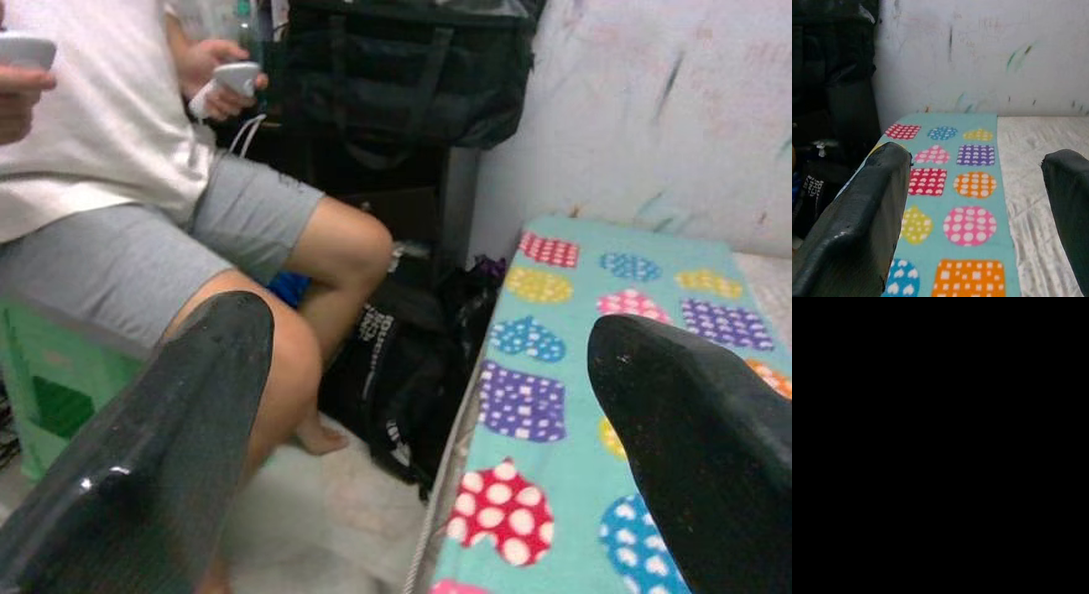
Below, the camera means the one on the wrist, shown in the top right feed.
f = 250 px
the scuffed white wall at (1006, 55) z distance from camera = 1133 mm
depth to the surface at (1085, 284) = 71 mm
the surface at (867, 18) distance from the scuffed white wall at (1006, 55) = 612 mm
depth reading for the surface at (1050, 286) = 456 mm
the surface at (979, 31) camera range = 1107 mm
the surface at (940, 265) compared to the surface at (867, 18), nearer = the surface at (940, 265)
the surface at (800, 209) depth value = 1070 mm
measured depth of the surface at (1063, 280) = 465 mm
